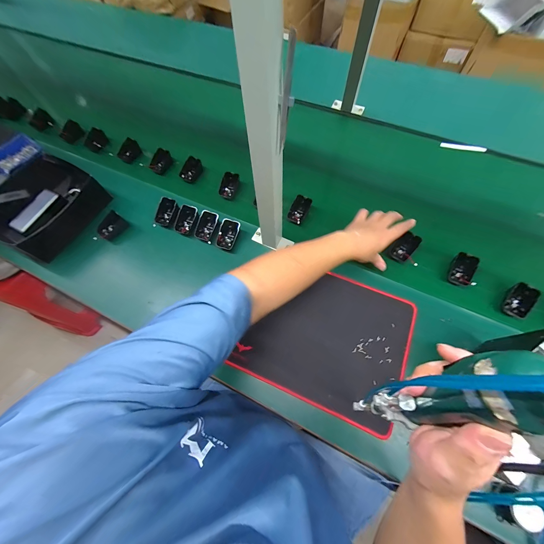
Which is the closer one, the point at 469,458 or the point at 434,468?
the point at 469,458

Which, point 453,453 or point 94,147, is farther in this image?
point 94,147

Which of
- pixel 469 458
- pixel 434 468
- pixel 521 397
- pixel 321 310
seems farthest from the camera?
pixel 321 310

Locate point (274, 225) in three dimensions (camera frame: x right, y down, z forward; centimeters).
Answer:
(0.5, -9.6, 50.7)

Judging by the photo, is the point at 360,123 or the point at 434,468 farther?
the point at 360,123

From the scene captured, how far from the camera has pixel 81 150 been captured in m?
0.817

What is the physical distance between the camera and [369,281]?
55.9cm

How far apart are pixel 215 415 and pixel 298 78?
4.364 feet

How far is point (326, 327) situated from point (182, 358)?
1.147ft

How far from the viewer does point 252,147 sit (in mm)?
350

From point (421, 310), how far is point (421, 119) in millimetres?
785

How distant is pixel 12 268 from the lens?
0.739 meters

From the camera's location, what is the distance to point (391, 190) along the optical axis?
39.42 inches

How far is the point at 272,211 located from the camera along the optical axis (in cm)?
46.7

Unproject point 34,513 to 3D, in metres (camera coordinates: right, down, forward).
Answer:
(-0.143, 0.145, 0.149)

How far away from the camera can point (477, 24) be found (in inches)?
43.68

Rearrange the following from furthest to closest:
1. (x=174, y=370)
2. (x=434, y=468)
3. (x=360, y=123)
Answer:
1. (x=360, y=123)
2. (x=174, y=370)
3. (x=434, y=468)

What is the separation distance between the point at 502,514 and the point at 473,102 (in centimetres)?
112.1

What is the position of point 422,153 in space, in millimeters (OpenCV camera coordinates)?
(551, -434, 904)

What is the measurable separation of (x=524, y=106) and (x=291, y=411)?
115.7cm

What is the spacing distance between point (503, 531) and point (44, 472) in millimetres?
628

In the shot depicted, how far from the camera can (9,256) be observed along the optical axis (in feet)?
2.165

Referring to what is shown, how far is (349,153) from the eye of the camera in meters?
0.921
